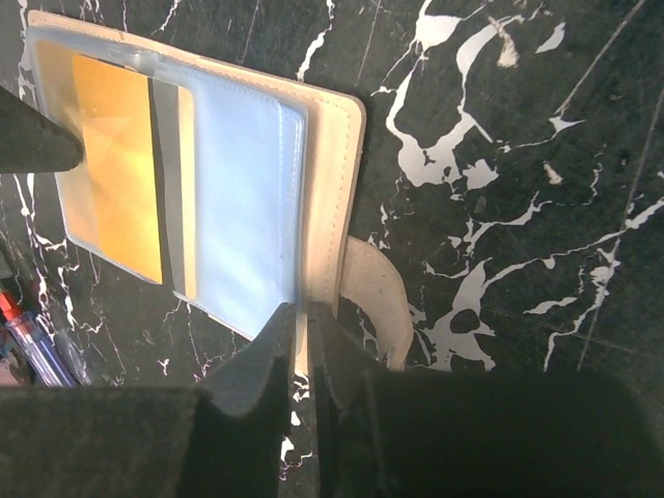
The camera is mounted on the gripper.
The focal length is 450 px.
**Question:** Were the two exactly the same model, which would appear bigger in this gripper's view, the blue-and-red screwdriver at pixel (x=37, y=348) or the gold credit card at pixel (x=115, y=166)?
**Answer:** the gold credit card

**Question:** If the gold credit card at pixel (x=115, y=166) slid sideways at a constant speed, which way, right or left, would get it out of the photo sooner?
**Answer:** left

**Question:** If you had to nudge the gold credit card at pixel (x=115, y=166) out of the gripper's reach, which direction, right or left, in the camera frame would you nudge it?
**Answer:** left

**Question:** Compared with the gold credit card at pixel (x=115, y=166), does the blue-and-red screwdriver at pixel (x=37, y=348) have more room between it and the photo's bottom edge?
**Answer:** no

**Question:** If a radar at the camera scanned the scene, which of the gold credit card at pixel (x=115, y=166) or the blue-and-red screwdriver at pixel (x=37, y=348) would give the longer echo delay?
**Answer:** the blue-and-red screwdriver

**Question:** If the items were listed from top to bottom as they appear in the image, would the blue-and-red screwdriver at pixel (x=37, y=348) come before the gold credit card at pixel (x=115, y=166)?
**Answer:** no

